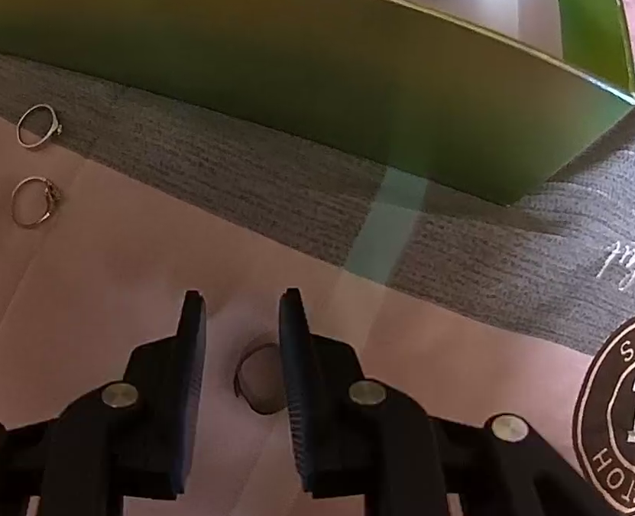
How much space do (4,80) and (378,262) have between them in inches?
6.22

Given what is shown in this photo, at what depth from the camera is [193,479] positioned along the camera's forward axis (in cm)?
12.6

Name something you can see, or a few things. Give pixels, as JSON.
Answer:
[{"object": "dark ring", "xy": [260, 381]}]

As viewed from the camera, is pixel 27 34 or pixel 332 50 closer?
pixel 332 50

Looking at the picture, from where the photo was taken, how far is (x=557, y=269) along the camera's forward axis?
154mm

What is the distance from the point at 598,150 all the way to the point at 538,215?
0.151 ft

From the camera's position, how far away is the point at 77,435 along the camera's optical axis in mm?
67

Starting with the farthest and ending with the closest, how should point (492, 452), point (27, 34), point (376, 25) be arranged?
point (27, 34) > point (376, 25) > point (492, 452)

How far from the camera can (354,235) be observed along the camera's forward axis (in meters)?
0.15

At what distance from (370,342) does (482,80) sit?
0.267 feet

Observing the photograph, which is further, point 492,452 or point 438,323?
point 438,323

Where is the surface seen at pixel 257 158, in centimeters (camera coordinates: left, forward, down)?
(1.9, 15.0, -3.2)

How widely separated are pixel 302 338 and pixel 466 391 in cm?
7.0

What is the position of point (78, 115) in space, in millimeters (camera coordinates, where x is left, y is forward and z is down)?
(85, 147, -50)

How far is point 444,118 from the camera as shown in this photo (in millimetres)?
121

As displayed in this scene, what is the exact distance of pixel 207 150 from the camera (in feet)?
0.49

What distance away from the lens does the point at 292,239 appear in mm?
146

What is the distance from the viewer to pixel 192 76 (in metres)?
0.13
